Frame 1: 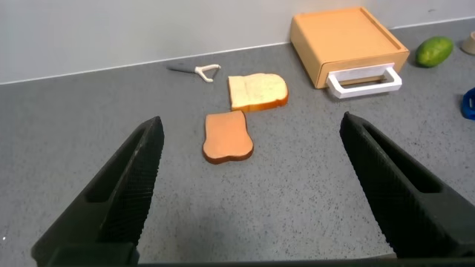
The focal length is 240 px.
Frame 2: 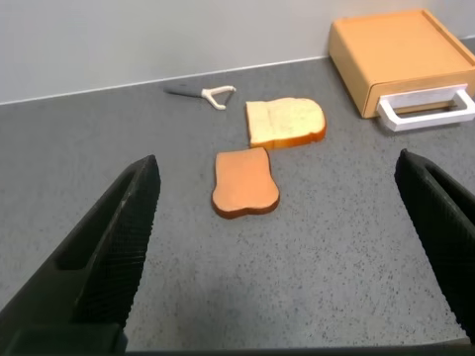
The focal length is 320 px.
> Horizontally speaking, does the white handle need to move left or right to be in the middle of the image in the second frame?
Left
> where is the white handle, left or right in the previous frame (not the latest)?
Right
